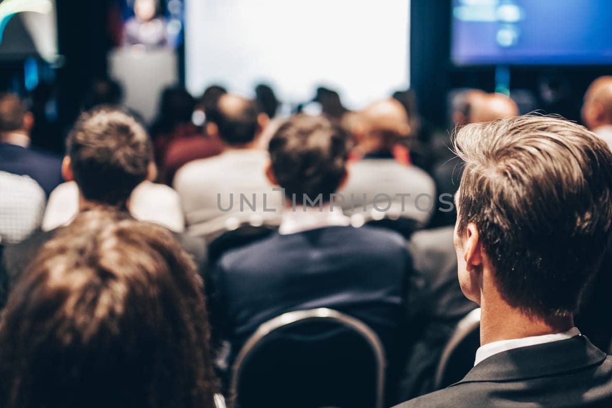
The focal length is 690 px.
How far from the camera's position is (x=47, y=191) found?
12.6 ft

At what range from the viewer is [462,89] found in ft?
28.4

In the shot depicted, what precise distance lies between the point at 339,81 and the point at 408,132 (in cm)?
423

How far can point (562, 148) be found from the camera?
963mm

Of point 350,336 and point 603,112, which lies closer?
point 350,336

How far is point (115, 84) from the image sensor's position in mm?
5623

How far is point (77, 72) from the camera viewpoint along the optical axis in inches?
297

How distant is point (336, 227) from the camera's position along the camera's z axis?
76.5 inches

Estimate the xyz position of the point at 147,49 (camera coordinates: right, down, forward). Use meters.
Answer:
(-1.54, -1.51, 6.80)

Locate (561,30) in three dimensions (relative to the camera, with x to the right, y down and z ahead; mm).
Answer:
(2973, -2021, 7939)

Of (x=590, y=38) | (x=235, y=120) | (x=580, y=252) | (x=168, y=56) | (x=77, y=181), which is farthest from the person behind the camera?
(x=590, y=38)

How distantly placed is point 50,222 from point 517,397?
90.2 inches

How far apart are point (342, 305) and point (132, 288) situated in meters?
1.15

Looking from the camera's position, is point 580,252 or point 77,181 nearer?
point 580,252

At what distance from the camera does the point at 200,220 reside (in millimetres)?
3334

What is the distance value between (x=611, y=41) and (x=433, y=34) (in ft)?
6.95

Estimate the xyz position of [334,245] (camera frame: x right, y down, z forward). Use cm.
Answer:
(8, 11, 191)

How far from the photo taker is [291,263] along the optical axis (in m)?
1.87

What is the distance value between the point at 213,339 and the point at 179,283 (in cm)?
118

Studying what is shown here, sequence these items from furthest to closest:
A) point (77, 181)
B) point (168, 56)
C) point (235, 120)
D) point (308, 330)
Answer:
1. point (168, 56)
2. point (235, 120)
3. point (77, 181)
4. point (308, 330)

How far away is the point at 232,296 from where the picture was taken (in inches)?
75.2

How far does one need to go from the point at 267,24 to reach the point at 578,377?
23.9ft

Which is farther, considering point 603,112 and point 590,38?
point 590,38
